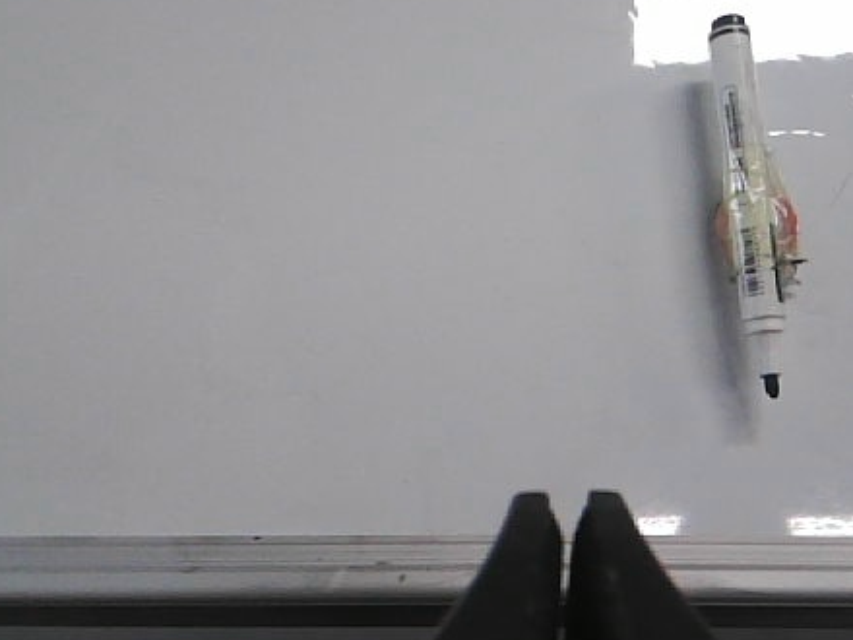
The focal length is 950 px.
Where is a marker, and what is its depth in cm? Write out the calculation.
Pixel: (757, 220)
Opposite edges: (712, 24), (782, 330)
Size in pixels = √((782 − 712)² + (330 − 24)²) = 314 px
Actual size ≈ 11.6 cm
Distance = focal length × actual size / size in pixels = 950 × 11.6 / 314 = 35.1 cm
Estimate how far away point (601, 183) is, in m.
0.351
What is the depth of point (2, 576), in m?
0.301
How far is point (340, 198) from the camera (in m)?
0.345
